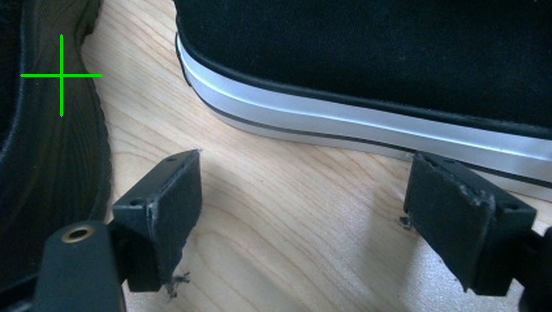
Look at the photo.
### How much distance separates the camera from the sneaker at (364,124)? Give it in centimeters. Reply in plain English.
The distance from the camera to the sneaker at (364,124) is 9.2 centimetres.

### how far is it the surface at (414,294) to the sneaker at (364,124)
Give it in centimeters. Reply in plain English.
Measured in 3D, the distance from the surface at (414,294) to the sneaker at (364,124) is 5.6 centimetres.

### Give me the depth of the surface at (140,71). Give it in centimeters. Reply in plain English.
From the viewpoint of this photo, the surface at (140,71) is 13.6 centimetres away.

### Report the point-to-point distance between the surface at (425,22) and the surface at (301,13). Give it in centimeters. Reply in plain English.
Measured point to point, the surface at (425,22) and the surface at (301,13) are 3.2 centimetres apart.

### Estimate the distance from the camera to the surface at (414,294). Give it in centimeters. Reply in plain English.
In camera coordinates, the surface at (414,294) has a depth of 8.8 centimetres.

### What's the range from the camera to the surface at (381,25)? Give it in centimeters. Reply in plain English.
Looking through the camera, the surface at (381,25) is about 7.4 centimetres away.

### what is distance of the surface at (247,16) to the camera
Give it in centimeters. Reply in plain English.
The distance from the camera to the surface at (247,16) is 7.7 centimetres.

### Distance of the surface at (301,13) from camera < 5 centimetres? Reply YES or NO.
NO

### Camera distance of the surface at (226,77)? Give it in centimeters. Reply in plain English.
The surface at (226,77) sits 9.2 centimetres from the camera.

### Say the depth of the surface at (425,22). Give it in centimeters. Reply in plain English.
The estimated depth of the surface at (425,22) from the camera is 7.2 centimetres.

